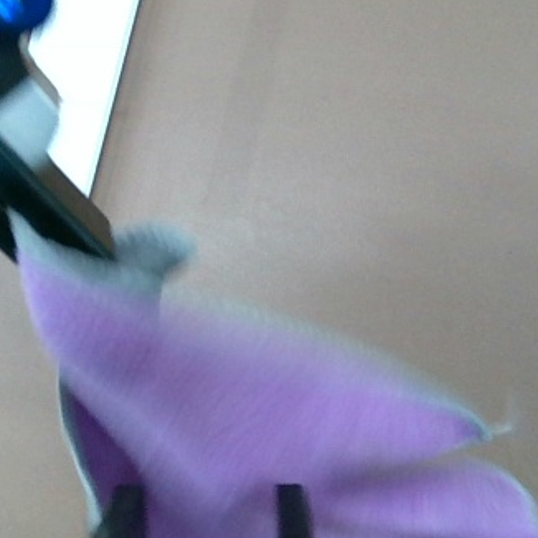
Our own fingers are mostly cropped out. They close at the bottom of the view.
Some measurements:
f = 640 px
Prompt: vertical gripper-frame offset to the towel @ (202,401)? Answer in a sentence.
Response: Go 0.8 inches up.

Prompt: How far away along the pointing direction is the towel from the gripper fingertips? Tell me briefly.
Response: 1.1 inches more.

